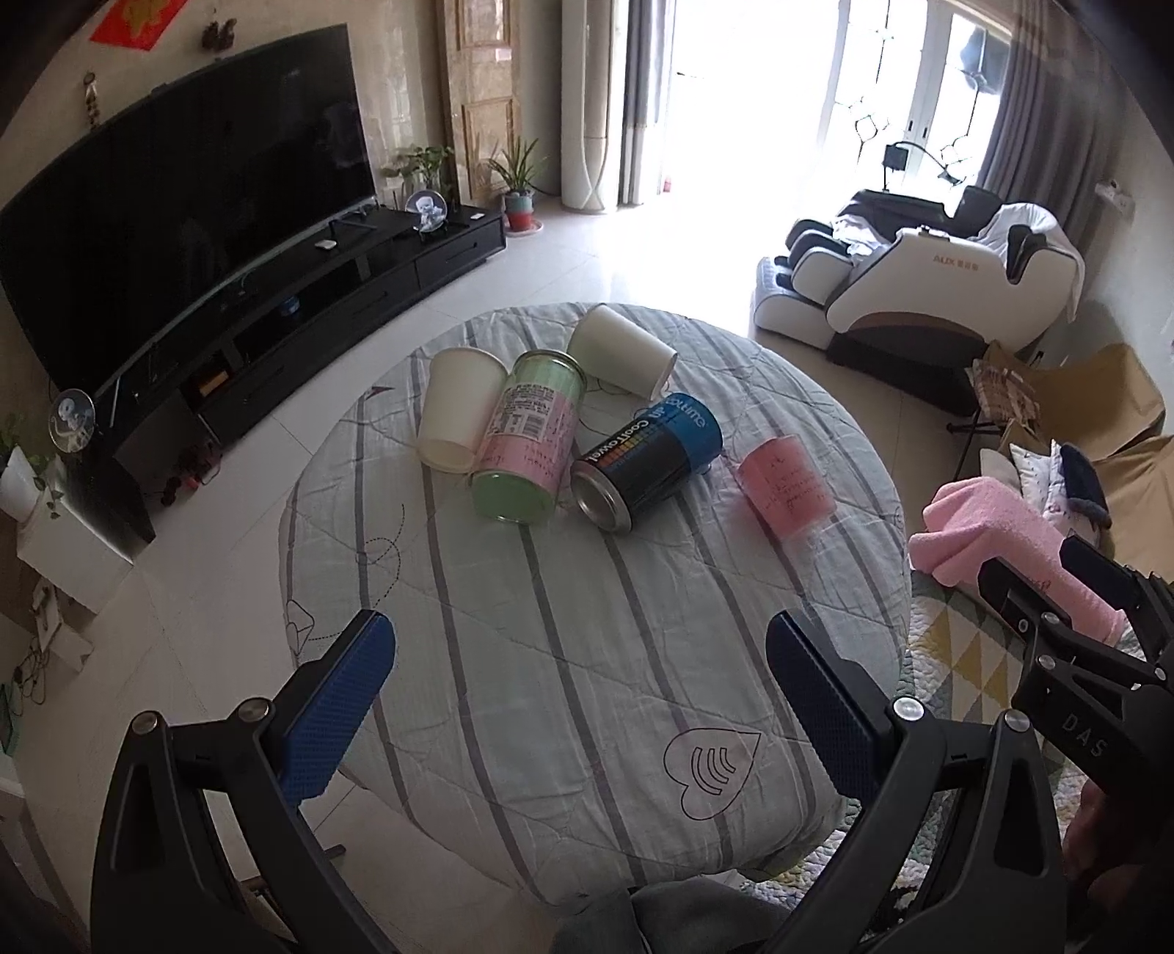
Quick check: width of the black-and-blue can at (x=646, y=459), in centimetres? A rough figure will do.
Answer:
6 centimetres
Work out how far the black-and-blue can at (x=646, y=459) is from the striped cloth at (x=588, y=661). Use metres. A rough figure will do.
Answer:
0.14 metres
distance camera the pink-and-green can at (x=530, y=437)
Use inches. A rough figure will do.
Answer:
12 inches
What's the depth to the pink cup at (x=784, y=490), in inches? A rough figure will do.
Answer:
12 inches
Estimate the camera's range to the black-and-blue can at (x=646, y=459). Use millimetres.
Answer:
310 millimetres
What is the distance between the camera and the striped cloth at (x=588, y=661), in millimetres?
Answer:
283 millimetres
